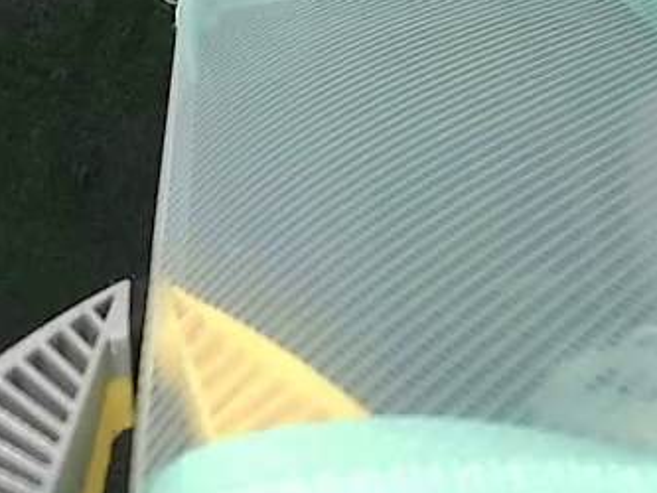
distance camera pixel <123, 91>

21.6cm

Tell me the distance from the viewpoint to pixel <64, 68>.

21.3cm

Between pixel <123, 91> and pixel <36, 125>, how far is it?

2.3cm

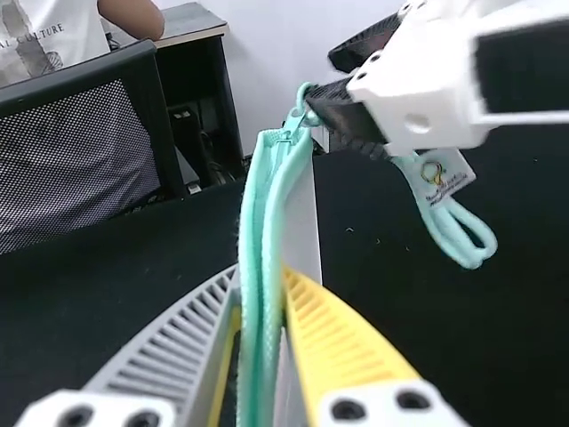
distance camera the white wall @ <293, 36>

143.7cm

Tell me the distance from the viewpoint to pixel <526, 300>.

31.5cm

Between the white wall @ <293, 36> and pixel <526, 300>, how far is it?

131.9cm

